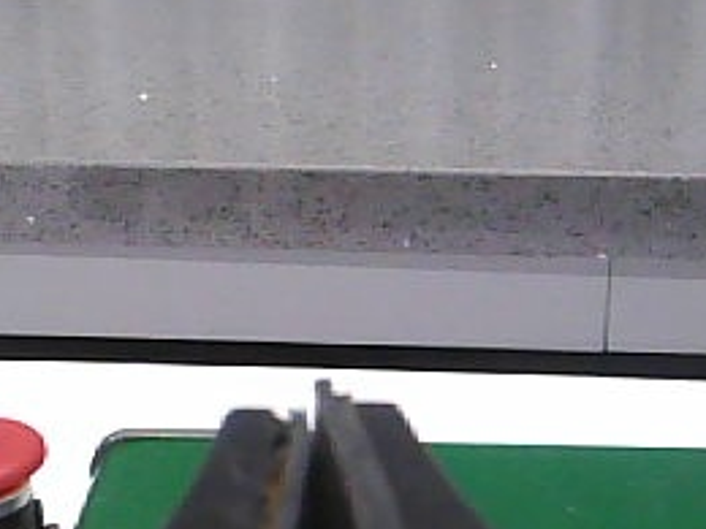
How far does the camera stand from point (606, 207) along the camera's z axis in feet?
1.87

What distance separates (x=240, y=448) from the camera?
0.365ft

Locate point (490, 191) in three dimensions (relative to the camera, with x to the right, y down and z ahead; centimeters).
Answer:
(5.9, -3.1, 57.1)

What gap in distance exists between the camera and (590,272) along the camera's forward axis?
0.59 metres

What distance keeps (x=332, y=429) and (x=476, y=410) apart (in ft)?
1.51

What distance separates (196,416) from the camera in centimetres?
56.2

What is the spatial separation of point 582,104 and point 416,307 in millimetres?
146

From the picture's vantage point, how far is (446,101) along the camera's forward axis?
0.67 m

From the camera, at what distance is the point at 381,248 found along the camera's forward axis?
58.6 centimetres

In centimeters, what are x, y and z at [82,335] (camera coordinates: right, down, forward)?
(-12.5, 3.3, 61.7)

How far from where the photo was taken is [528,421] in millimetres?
560

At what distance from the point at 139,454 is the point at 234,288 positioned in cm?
20.4

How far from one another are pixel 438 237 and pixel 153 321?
5.41 inches

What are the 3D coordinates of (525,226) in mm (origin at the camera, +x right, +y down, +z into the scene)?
(74, -17, 577)

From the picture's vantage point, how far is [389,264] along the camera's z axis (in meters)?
0.59

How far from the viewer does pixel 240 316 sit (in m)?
0.61
